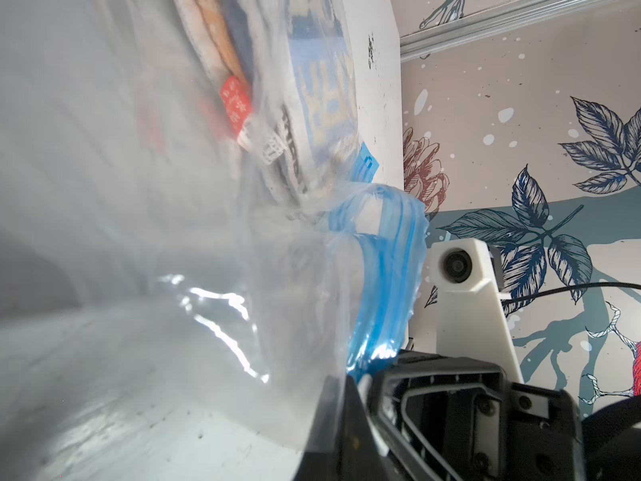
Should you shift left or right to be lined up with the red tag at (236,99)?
Left.
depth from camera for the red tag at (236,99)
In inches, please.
5.1 inches.
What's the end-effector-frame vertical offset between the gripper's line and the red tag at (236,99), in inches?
Up 3.3 inches.
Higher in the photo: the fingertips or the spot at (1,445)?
The fingertips.
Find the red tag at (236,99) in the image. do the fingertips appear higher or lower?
Lower.
